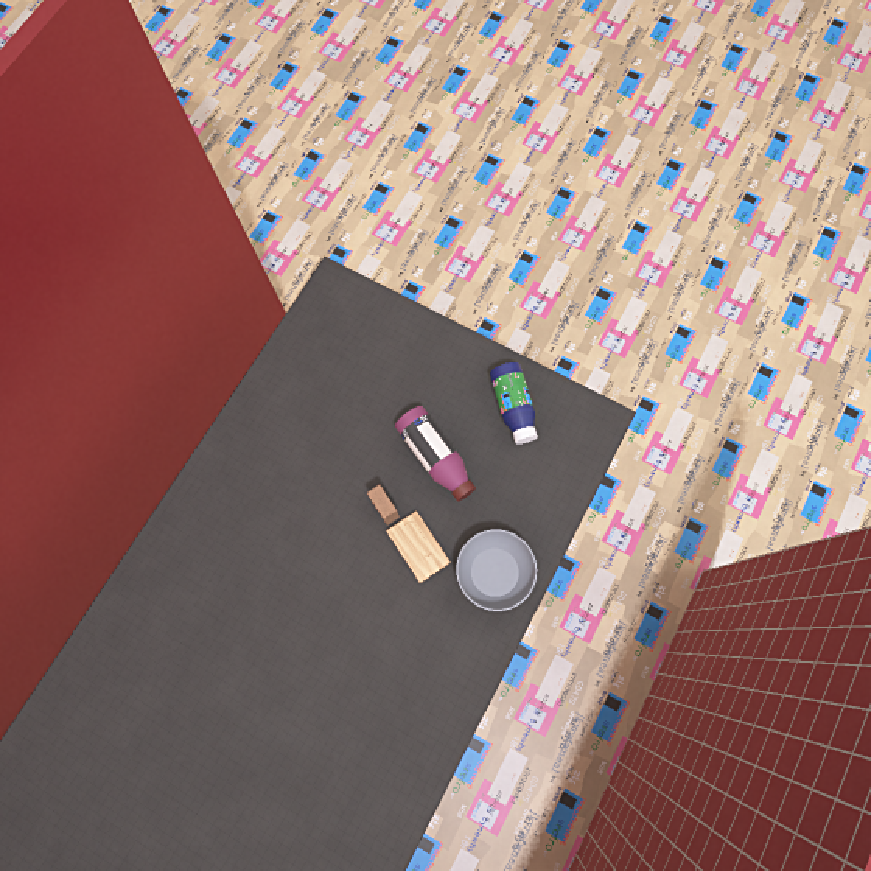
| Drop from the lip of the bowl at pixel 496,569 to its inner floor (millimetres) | 35 mm |
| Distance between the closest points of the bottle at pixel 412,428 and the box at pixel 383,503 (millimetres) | 62 mm |
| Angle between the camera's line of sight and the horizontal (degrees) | 74 deg |
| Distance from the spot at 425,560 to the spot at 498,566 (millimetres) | 94 mm |
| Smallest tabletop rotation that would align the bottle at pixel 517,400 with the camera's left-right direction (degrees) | 76 deg |
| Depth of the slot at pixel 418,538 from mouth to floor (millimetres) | 4 mm |
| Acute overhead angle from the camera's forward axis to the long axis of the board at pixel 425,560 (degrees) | 30 deg |
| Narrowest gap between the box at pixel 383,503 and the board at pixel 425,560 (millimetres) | 6 mm |
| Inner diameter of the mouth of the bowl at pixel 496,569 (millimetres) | 96 mm |
